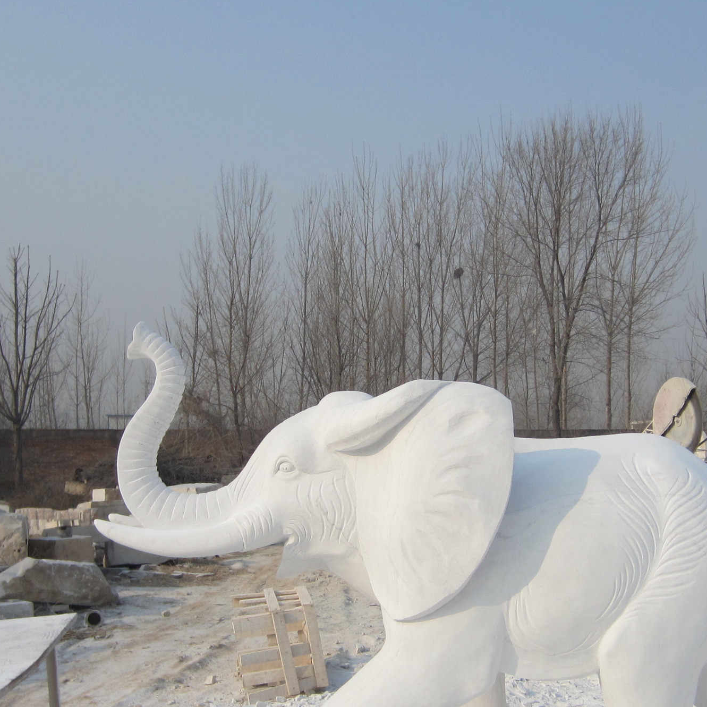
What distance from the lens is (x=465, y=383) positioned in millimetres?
2386

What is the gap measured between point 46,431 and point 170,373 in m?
15.8

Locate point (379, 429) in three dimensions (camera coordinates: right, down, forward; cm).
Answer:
(7, 20, 232)

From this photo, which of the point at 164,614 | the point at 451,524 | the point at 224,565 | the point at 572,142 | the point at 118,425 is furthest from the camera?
the point at 118,425

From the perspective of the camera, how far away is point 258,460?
2.50 m

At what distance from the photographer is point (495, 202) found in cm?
1496

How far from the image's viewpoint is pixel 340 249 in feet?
50.2

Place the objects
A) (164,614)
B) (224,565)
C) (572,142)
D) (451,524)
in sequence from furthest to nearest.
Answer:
(572,142), (224,565), (164,614), (451,524)

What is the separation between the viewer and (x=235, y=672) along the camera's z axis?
17.6 feet

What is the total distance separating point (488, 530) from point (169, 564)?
27.1 ft

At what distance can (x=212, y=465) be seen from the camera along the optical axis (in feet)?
49.7

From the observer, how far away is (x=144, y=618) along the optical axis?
283 inches

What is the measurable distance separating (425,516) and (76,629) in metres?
5.31

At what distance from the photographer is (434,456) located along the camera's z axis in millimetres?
2272

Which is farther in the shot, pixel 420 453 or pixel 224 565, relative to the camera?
pixel 224 565

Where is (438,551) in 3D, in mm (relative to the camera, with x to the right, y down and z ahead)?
(216, 503, 2227)

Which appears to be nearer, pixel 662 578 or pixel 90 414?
pixel 662 578

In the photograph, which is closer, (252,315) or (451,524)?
(451,524)

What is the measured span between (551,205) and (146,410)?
522 inches

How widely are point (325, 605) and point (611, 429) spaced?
9774 millimetres

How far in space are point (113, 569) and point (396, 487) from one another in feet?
25.2

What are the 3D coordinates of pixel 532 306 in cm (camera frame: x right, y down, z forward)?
(304, -79, 1510)

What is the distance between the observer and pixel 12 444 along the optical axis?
18.0 meters
